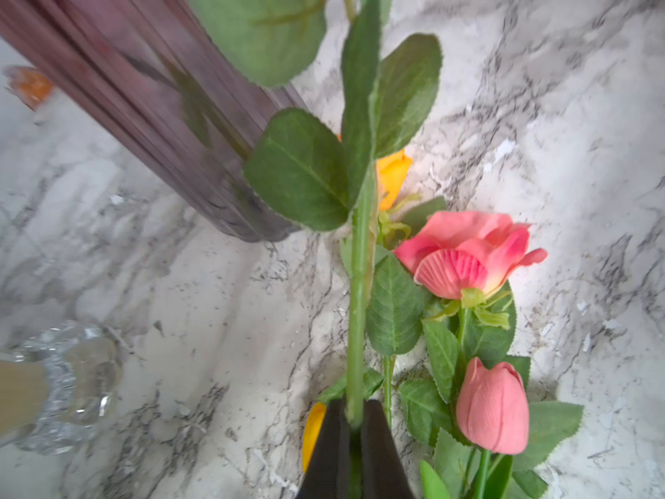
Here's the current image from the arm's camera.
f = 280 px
Would the point at (274, 339) be farther from the viewpoint than the pink tulip @ (492, 406)?
Yes
what depth is the point at (279, 286) at
In metres, please. Digits only.
0.223
What's the distance to the point at (593, 366) from the camera position (metres)? Digits only.
0.174
So how far away from us is the point at (163, 423) in this picture (metres)? Digits only.
0.217
The point at (435, 403) is how far from the camera (metres)? Digits only.
0.172
Tell me the distance from the viewpoint to the point at (445, 222). In metres, please. Digits only.
0.168
